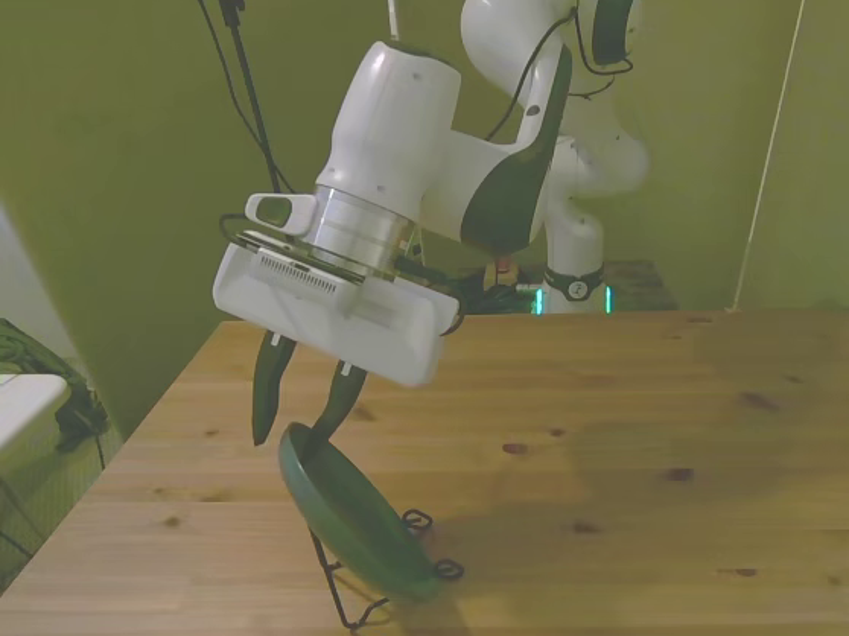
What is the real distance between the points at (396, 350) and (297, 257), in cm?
11.1
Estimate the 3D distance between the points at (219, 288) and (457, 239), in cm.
21.0
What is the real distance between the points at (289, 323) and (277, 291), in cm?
2.8
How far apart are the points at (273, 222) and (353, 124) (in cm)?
10.1
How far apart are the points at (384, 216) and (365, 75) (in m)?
0.105
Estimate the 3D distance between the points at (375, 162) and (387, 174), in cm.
1.2
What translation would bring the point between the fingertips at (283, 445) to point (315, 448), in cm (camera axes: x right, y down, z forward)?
3.3, 0.0, -1.8
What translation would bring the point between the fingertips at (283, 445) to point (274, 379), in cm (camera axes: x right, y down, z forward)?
-0.5, -5.7, -0.9
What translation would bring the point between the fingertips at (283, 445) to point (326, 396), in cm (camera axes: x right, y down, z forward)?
4.3, -4.3, -2.2
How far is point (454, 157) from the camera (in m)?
0.519
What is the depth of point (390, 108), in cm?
43.9
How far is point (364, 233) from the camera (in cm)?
45.2
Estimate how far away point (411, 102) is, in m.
0.442
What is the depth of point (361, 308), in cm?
47.9
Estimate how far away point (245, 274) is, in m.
0.495
